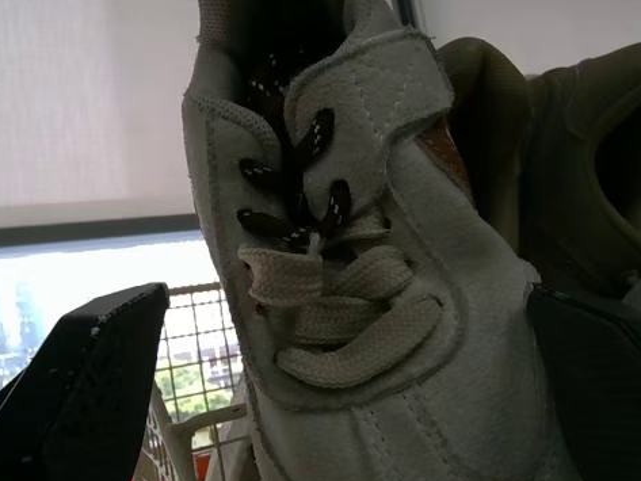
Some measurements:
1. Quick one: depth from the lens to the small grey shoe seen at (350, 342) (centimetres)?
Somewhere near 10.2 centimetres.
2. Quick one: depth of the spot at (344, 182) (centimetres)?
Somewhere near 10.8 centimetres.
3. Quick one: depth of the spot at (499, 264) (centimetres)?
Somewhere near 11.0 centimetres.
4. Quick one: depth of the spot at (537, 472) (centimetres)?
Somewhere near 9.3 centimetres.
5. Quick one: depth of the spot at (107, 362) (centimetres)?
Somewhere near 7.4 centimetres.
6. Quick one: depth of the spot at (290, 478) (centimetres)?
Somewhere near 10.1 centimetres.
